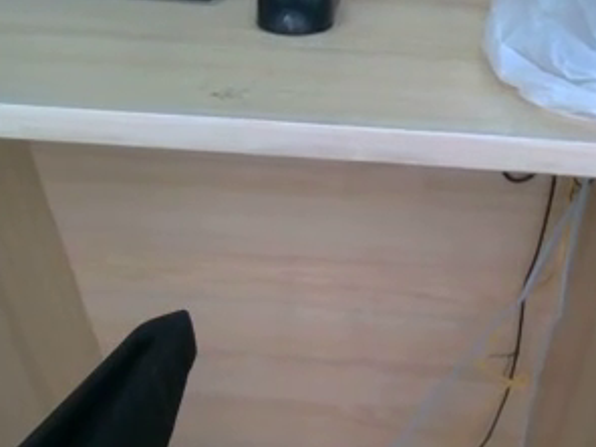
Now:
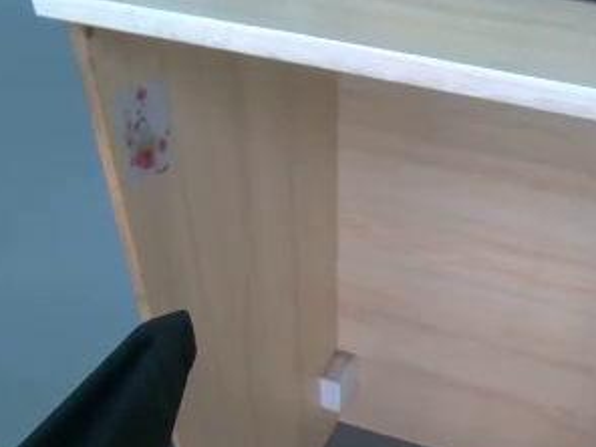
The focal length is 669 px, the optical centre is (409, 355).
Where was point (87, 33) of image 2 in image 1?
out of view
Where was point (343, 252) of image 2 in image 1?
[85, 289]
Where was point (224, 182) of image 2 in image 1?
out of view
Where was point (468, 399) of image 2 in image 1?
[264, 415]
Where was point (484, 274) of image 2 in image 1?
[236, 288]
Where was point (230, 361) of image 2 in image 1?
out of view
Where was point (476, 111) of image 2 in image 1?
hidden
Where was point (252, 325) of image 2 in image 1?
out of view
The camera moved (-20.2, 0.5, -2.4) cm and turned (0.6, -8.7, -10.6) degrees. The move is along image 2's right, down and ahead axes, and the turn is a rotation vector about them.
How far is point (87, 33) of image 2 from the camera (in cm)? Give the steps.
Same point in image 1: out of view, so can't triangulate
Depth by eye: about 45.4 cm
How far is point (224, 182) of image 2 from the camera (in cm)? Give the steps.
Same point in image 1: out of view, so can't triangulate
Depth by eye: about 69.5 cm
